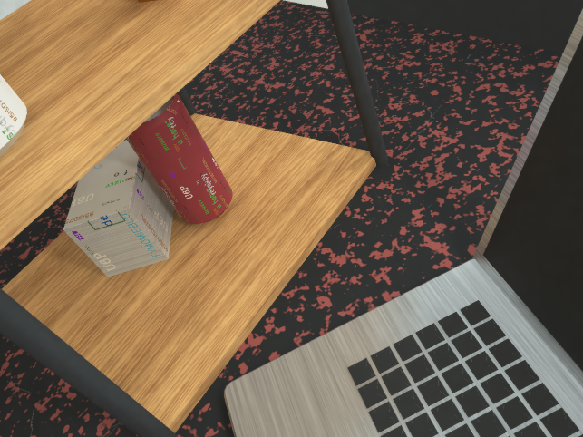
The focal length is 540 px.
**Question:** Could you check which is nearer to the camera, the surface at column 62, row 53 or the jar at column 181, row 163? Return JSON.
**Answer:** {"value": "surface at column 62, row 53"}

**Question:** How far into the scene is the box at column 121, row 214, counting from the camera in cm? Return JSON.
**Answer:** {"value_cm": 50.0}

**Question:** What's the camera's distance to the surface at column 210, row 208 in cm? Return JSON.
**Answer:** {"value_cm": 55.0}

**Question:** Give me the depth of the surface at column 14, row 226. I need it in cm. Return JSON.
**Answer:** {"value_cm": 29.0}

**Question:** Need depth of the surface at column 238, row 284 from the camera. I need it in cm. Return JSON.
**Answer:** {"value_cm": 49.4}

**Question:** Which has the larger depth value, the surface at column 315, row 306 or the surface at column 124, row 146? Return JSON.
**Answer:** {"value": "surface at column 124, row 146"}

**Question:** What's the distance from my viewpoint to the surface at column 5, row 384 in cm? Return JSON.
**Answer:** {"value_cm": 51.8}

